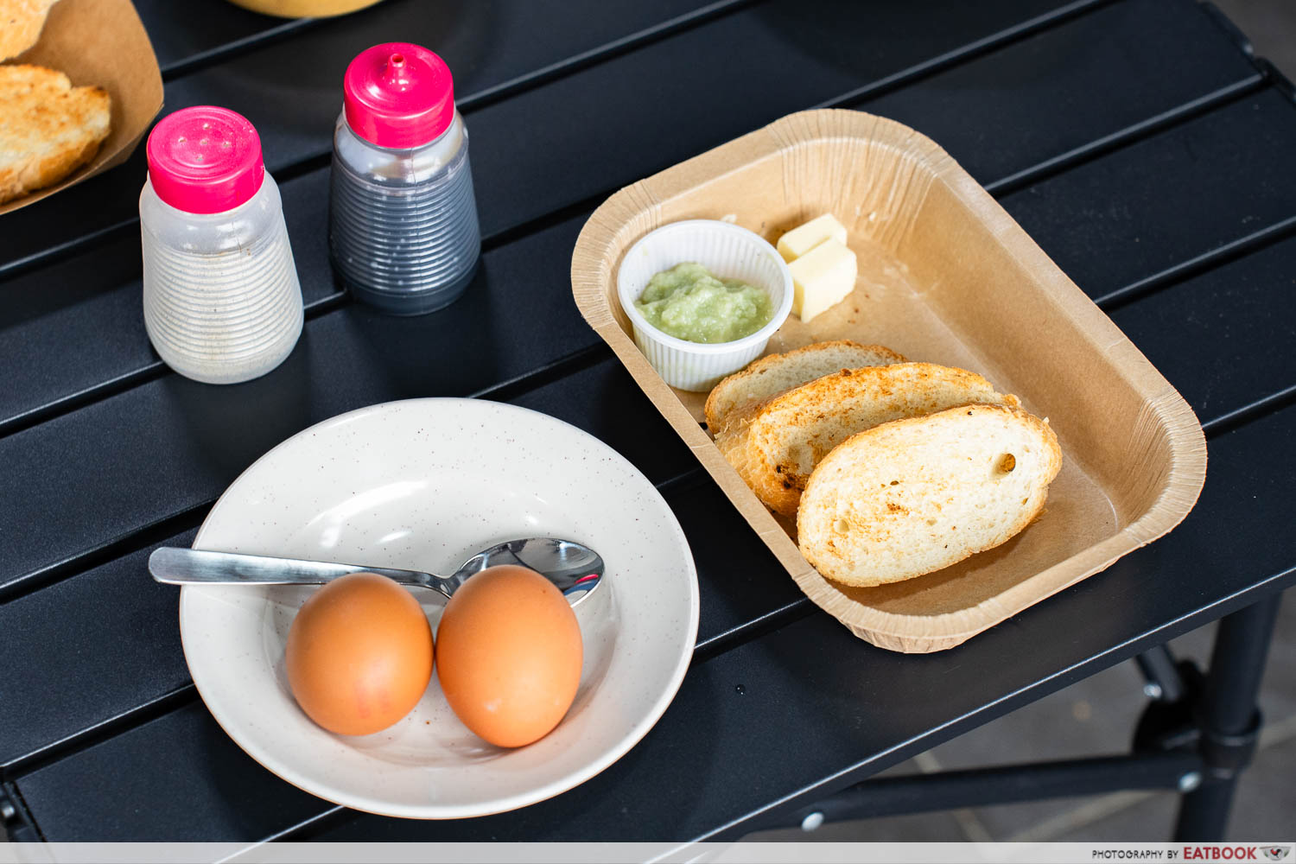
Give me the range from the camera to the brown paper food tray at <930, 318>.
About 27.5 inches
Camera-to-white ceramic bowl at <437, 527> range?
About 24.4 inches
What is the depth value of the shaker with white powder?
About 23.6 inches
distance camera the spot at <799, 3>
About 30.9 inches
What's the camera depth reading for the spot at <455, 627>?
About 22.0 inches
